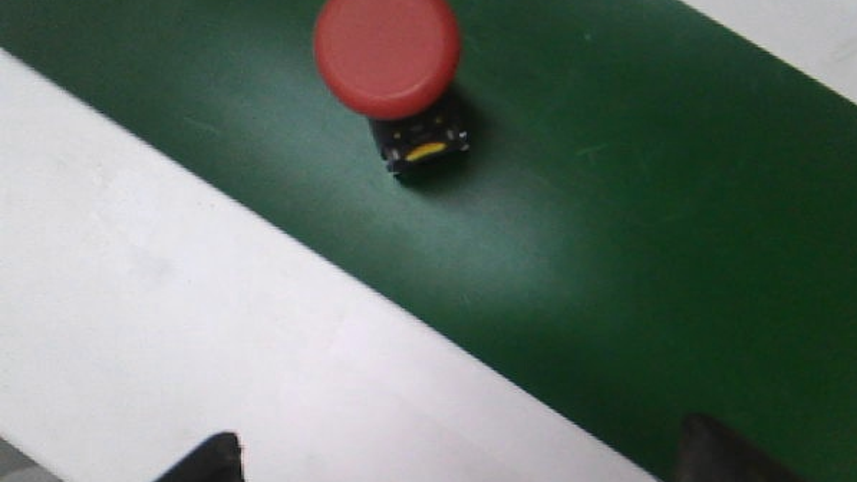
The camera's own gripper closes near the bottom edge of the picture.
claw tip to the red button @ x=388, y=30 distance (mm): 118
